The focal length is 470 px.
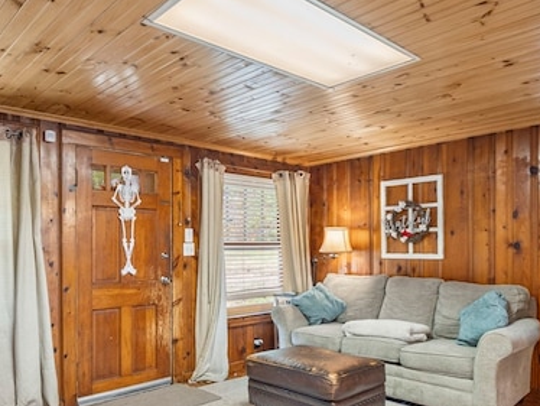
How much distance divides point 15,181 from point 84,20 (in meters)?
1.84

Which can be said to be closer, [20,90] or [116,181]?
[20,90]

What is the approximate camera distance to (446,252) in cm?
460

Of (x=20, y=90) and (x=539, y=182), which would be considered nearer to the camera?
(x=20, y=90)

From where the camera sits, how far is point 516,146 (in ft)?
13.8

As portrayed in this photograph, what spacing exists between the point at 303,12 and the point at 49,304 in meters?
2.91

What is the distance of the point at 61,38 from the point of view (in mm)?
2513

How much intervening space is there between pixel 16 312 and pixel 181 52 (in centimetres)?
228

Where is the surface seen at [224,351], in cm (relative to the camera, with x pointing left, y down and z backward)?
(46, 151, -461)

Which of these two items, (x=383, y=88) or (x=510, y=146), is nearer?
(x=383, y=88)

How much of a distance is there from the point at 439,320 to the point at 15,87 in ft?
12.3

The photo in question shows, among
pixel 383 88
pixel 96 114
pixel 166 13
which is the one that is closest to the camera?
pixel 166 13

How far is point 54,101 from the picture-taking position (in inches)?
141

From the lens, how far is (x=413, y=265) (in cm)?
488

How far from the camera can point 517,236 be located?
410 centimetres

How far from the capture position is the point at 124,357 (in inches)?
162

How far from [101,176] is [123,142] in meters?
0.38

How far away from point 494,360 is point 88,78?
3256mm

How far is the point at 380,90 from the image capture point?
127 inches

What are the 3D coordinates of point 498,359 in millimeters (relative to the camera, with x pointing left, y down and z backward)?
(-1579, 1076, -3073)

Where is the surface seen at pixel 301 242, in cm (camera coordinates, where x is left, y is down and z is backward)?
(-38, 48, -557)

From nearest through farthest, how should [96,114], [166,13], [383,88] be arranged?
[166,13] < [383,88] < [96,114]

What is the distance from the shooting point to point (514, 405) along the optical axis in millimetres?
3522
